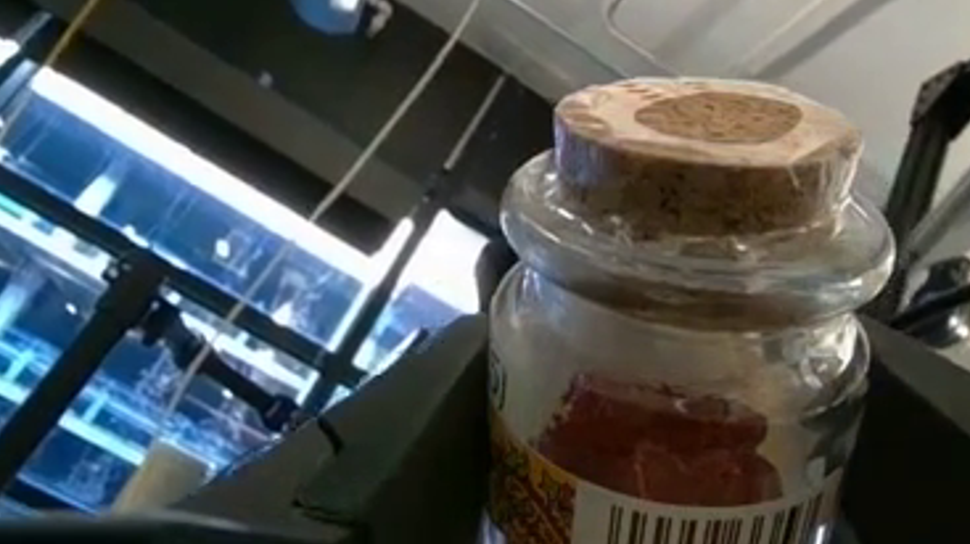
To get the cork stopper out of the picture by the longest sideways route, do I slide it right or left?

Left

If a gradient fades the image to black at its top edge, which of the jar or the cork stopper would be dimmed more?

The cork stopper

